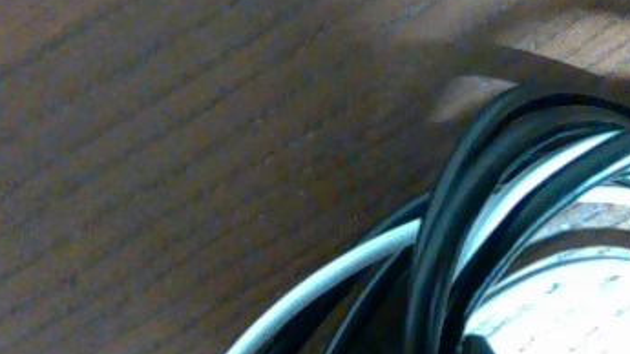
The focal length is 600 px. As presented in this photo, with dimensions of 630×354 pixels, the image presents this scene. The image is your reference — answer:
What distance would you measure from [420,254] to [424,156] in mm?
18

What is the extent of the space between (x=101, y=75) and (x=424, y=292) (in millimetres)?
59

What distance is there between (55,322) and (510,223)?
0.241ft

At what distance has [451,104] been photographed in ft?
0.31

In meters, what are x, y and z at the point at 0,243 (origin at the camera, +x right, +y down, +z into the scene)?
(-0.048, 0.010, 0.102)

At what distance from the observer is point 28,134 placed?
0.326ft

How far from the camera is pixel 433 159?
0.10m

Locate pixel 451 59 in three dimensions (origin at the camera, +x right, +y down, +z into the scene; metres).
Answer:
(0.022, -0.019, 0.094)

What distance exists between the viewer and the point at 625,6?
0.300ft

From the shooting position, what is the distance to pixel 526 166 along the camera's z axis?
8.8cm

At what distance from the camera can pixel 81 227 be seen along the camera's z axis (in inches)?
3.98

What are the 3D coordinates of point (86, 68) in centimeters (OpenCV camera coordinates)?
(-3.4, -1.7, 9.8)

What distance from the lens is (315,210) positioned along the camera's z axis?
0.324ft

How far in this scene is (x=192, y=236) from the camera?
0.10 meters

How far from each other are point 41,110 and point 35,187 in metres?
0.01

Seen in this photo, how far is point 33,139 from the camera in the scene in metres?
0.10

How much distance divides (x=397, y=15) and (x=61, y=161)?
0.187ft
